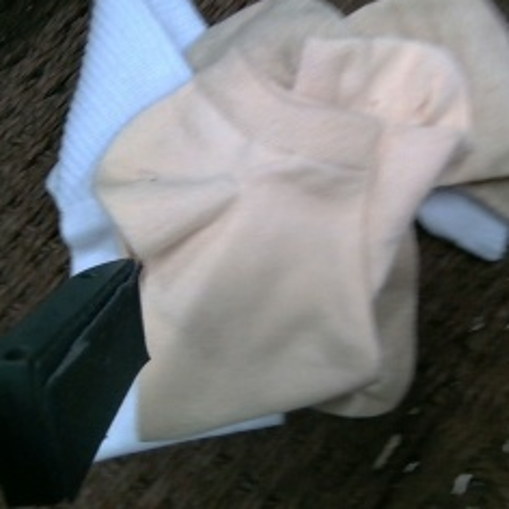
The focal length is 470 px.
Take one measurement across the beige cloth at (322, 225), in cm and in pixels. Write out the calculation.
Physical size ≈ 12.4 cm
Endpoints: (178, 93), (415, 310)
Apparent size = √((415 - 178)² + (310 - 93)²) = 321 px
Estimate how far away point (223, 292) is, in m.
0.161
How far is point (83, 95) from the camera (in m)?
0.166
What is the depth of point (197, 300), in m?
0.159
